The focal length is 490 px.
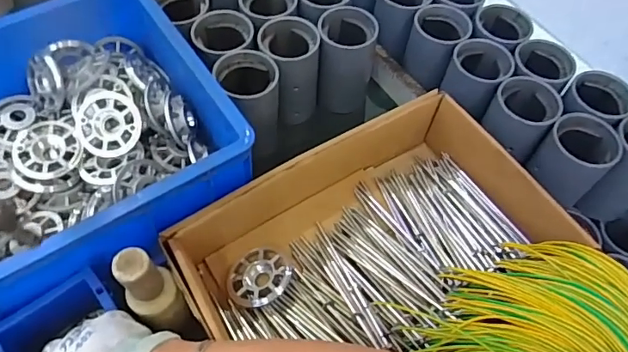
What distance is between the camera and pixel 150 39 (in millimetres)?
626

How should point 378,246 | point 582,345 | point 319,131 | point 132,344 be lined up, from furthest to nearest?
point 319,131, point 378,246, point 582,345, point 132,344

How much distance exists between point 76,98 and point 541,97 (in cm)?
55.3

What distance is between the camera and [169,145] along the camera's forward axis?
1.938ft

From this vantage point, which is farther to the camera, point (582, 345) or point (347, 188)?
point (347, 188)

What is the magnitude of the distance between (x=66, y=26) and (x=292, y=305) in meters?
0.430

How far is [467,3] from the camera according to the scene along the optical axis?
2.243 feet

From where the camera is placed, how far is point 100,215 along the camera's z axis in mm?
437

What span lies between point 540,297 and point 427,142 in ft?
0.823

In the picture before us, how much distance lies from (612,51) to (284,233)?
0.904 m

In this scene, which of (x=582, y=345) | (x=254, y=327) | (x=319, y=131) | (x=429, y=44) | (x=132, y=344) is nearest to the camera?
(x=132, y=344)

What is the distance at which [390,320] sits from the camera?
0.504 m

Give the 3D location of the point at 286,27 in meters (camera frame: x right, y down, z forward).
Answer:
(-0.034, -0.184, 0.611)

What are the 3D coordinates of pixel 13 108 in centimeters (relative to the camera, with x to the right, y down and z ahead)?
(-36.2, -8.1, 59.3)

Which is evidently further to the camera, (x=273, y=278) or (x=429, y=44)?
(x=429, y=44)

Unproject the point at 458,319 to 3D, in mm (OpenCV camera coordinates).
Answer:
(140, 140, 480)

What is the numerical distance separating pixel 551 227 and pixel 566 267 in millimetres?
55

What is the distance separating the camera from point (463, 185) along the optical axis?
0.604m

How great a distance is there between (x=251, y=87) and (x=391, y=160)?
201 mm

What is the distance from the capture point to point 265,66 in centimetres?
58.1

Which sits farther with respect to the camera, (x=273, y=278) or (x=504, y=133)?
(x=504, y=133)

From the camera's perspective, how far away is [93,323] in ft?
1.417

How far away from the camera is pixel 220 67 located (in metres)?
0.580
